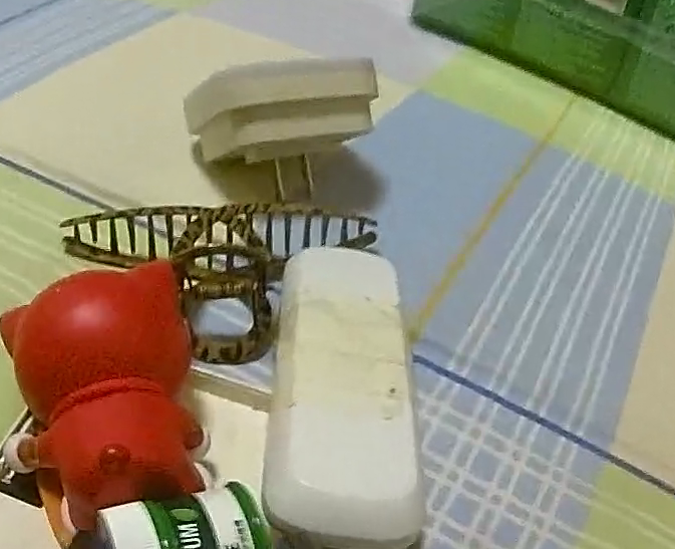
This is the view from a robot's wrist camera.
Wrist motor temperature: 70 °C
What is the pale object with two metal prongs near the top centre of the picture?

A plug or plug adapter

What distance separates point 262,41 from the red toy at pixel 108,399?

28.3 cm

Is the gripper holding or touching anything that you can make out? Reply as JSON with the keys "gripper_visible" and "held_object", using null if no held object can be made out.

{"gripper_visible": false, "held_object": null}

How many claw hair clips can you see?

There is one claw hair clip.

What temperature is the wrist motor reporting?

The wrist motor is reporting 70 °C.

